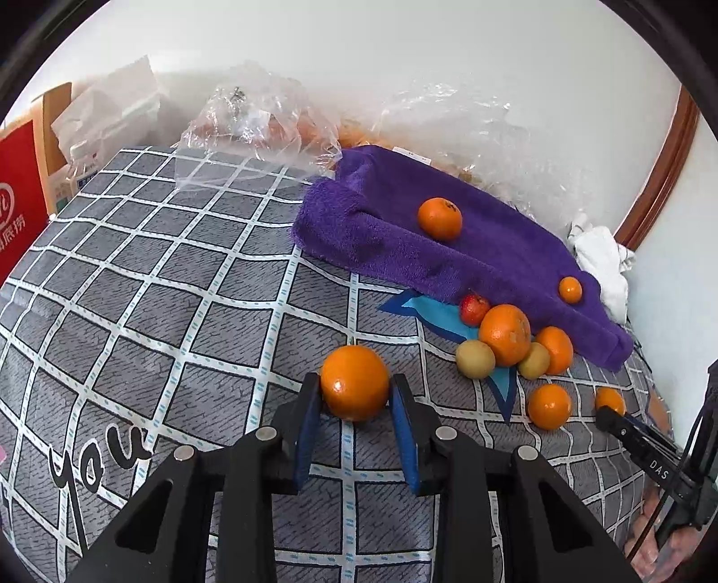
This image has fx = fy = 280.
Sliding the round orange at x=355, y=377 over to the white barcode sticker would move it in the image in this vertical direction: up.
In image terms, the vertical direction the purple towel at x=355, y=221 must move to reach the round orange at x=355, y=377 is down.
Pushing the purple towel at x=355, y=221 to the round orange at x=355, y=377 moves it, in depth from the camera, closer
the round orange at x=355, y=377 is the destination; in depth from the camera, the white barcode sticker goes closer
